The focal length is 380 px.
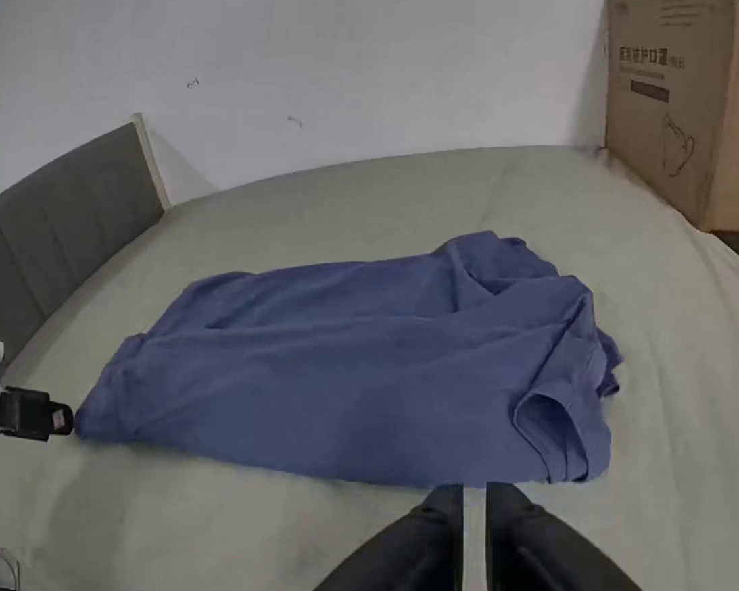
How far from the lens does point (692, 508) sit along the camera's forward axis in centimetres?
17.5

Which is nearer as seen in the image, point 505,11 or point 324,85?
point 505,11

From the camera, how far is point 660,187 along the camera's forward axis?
2.063 ft

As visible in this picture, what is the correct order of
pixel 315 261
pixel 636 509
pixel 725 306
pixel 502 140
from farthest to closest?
pixel 502 140 > pixel 315 261 > pixel 725 306 > pixel 636 509

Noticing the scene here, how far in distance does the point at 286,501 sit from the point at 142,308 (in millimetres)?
543

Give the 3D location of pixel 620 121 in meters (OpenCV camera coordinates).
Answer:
(0.634, -0.492, 0.812)

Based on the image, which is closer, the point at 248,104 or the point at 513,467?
the point at 513,467

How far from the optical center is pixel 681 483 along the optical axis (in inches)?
7.59

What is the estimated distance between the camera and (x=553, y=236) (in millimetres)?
533

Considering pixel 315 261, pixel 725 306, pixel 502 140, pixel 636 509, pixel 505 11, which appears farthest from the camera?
pixel 502 140

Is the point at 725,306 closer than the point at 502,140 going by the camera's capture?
Yes

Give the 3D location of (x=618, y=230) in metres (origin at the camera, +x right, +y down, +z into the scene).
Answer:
(0.388, -0.113, 0.516)

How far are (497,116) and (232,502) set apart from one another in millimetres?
1110

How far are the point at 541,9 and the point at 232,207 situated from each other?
1011mm

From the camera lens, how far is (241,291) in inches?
21.62

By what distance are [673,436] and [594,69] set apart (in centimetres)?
106.9

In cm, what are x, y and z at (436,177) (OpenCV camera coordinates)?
(14.6, -27.6, 86.5)

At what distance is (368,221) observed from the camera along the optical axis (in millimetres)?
715

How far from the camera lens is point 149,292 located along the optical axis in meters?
0.71

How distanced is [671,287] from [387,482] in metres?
0.41

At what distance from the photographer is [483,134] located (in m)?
1.04

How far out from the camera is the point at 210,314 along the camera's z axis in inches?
20.81

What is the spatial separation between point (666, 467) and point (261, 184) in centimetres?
122.9
